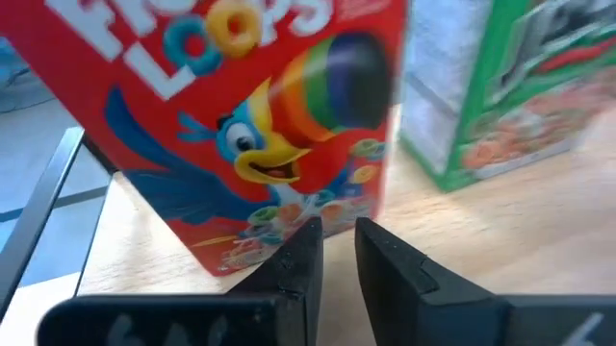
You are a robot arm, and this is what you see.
Prompt: How far does the camera sit from point (250, 129)? Use a full sentence.
Response: The scene depth at point (250, 129) is 2.9in.

Prompt: Depth reading at point (463, 218)? Use a full sentence.
Response: The scene depth at point (463, 218) is 5.0in.

Prompt: Range to point (523, 143)? Use a full sentence.
Response: Along the camera's viewing axis, point (523, 143) is 4.9in out.

Prompt: Tell me which of point (421, 211) and point (372, 283) is more distant from the lens. Use a full sentence.
Response: In this photo, of point (421, 211) and point (372, 283), the more distant one is point (421, 211).

Prompt: Which of point (264, 90) and point (14, 118) is at the greater distance from the camera? Use a full sentence.
Response: Of the two, point (264, 90) and point (14, 118), the farther is point (14, 118).

